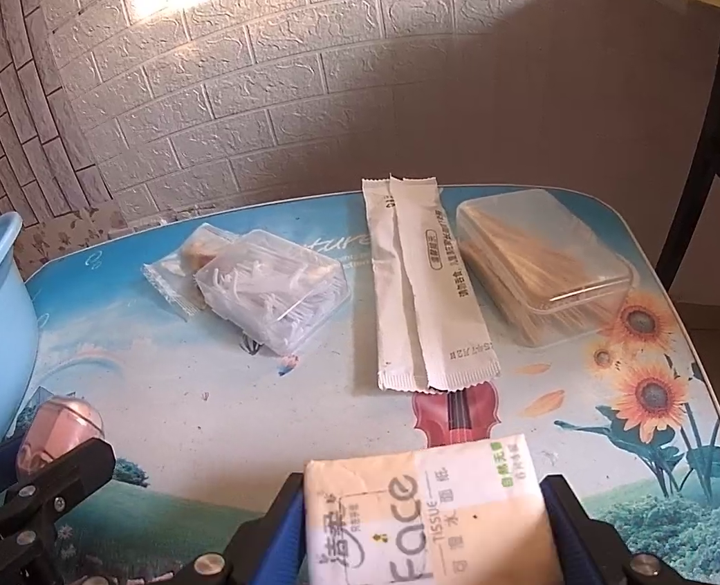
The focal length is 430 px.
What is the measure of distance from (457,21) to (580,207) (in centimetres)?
40.3

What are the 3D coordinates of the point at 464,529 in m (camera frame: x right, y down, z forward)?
(0.024, 0.055, 0.086)

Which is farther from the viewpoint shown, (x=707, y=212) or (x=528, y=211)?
(x=707, y=212)

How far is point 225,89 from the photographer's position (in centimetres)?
61.9

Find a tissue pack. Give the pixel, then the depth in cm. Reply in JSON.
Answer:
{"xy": [429, 542], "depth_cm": 8.5}

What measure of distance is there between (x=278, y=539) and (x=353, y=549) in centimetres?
1.9

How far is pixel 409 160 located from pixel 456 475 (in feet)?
2.080

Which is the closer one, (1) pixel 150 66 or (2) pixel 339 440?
(2) pixel 339 440

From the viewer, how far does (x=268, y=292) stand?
0.705 ft

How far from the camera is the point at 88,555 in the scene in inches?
5.47

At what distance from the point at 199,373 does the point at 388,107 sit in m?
0.535

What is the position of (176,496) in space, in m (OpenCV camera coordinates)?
(-0.084, 0.084, 0.157)

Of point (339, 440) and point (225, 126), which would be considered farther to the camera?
point (225, 126)

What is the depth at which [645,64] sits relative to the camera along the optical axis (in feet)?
1.522

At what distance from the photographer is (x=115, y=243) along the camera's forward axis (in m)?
0.359

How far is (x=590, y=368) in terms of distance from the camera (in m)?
0.168

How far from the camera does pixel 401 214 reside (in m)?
0.254

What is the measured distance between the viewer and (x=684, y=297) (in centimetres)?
74.7
